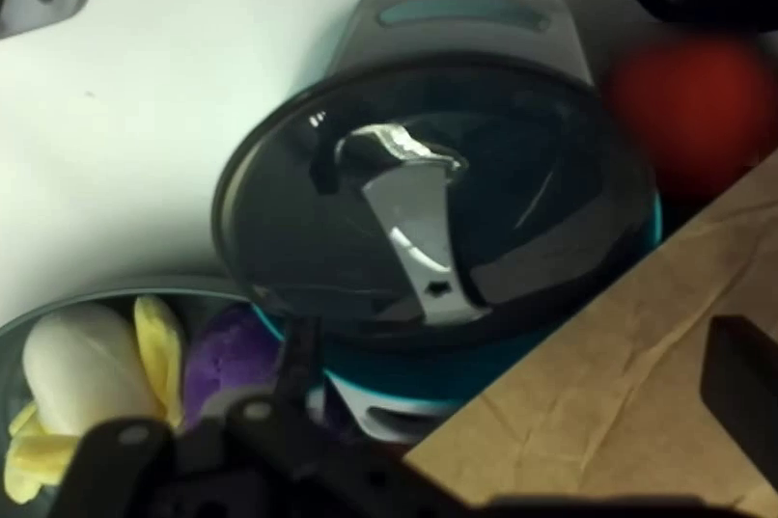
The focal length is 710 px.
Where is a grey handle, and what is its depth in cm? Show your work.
Pixel: (544, 41)
Edges: (349, 21), (575, 27)
Size in the image = √((575 − 349)² + (27 − 21)²) = 226 px
Actual size ≈ 4.9 cm
Distance = focal length × actual size / size in the image = 710 × 4.9 / 226 = 15.4 cm
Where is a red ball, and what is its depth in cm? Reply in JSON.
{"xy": [694, 90], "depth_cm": 20.0}
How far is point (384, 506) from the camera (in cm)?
8.7
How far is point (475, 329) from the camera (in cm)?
18.6
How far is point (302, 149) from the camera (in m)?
0.15
